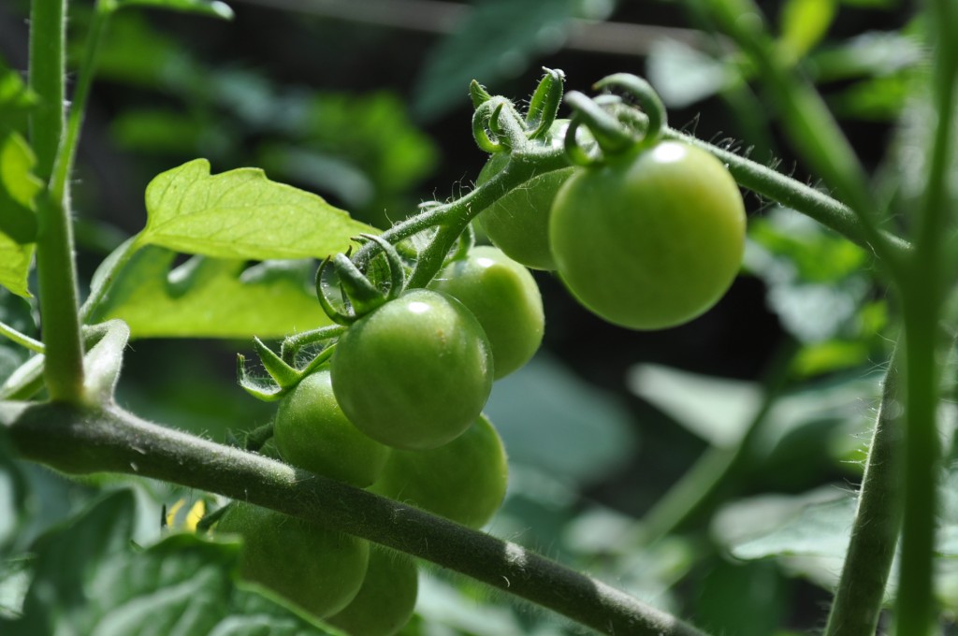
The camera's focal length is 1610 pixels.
Prompt: gripper aperture needed for the large green tomato at pixel (649, 236)? (Unit: centimetres)
Response: 2.4

Prompt: Do you think the large green tomato at pixel (649, 236) or the green blurred leaf at pixel (210, 298) is closer to the camera?
Response: large green tomato

Prompt: I'd like the distance from the camera to the green sepal at pixel (545, 103). (Unit: centimetres)
Response: 22.2

